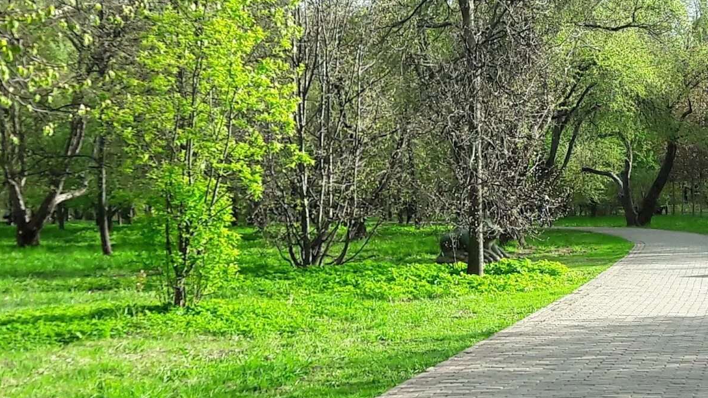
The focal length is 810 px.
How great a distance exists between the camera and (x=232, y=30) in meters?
13.5

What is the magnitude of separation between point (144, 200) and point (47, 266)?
11.2m

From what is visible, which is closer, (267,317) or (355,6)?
(267,317)

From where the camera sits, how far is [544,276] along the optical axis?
18421mm

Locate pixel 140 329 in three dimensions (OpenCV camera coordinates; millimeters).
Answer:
(-3189, 1947, 12209)

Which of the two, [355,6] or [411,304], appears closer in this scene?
[411,304]

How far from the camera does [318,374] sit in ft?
29.3

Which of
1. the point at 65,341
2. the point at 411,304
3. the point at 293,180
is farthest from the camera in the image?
the point at 293,180

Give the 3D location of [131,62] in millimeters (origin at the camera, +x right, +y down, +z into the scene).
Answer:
(-4987, -3055, 18322)

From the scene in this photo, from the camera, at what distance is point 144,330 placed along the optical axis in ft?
39.7

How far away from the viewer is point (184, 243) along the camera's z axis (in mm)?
13490

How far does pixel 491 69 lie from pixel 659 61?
17.5m

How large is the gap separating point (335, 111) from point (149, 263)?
859 cm

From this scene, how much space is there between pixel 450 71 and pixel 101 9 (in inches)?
379

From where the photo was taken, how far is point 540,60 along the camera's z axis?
19.1 metres

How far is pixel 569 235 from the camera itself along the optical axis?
36940 mm

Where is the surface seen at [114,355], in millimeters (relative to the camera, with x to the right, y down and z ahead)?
(-3012, 1970, 10322)

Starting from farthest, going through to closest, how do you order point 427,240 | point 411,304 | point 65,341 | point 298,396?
point 427,240 → point 411,304 → point 65,341 → point 298,396

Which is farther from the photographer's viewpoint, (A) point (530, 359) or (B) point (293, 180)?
(B) point (293, 180)

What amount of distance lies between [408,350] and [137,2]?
5.55 m

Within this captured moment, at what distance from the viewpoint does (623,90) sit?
2981cm

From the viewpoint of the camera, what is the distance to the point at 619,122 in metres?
32.7

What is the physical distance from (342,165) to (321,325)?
346 inches
